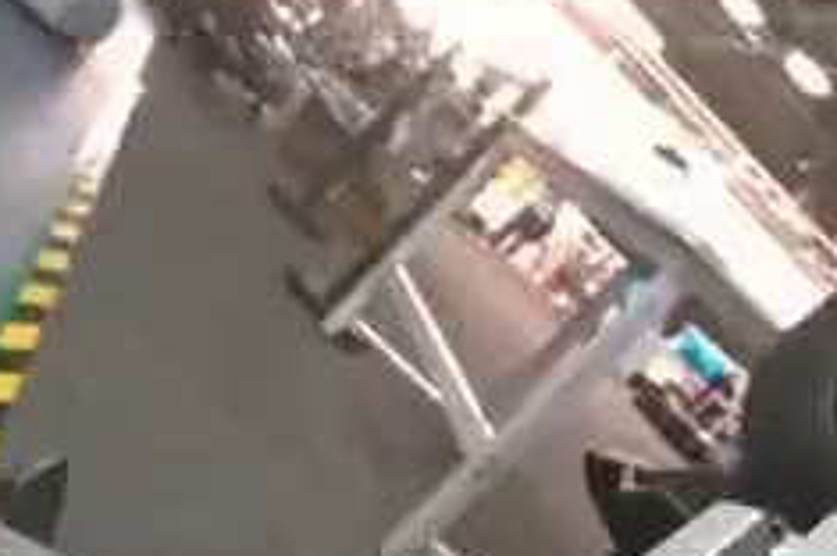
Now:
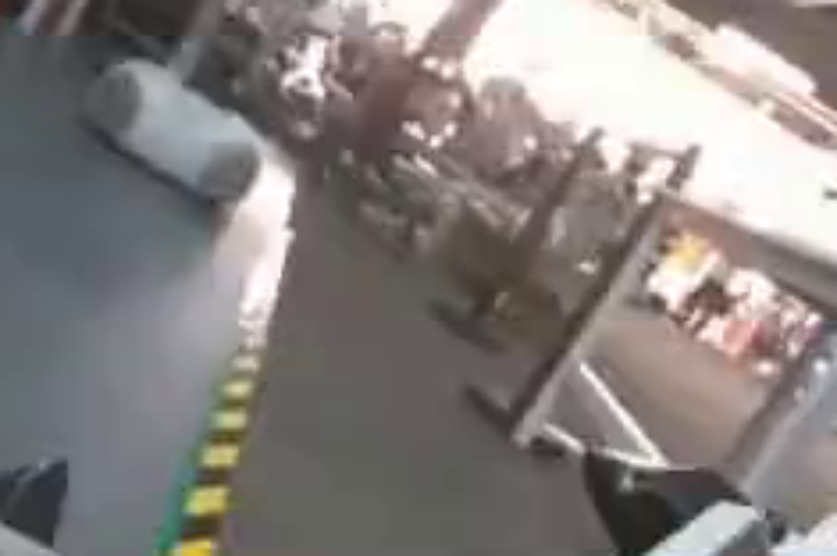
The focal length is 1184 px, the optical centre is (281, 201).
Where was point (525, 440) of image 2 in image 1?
[333, 329]
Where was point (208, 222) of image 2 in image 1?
[58, 61]
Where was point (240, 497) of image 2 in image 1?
[51, 338]
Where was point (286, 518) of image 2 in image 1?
[91, 365]
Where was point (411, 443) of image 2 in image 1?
[221, 314]
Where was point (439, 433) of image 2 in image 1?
[250, 308]
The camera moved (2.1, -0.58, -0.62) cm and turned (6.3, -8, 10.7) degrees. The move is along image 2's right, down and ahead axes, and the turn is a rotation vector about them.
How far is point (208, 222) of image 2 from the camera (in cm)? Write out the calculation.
Match in image 1: (58, 61)
Lens distortion: small
With the camera's turn undone = (58, 61) rotated by (-6.3, 8, -10.7) degrees = (216, 220)
Parallax in x = 216 − 208 = 8 px, too small to triangulate
Depth by eye ≈ 370.4 cm
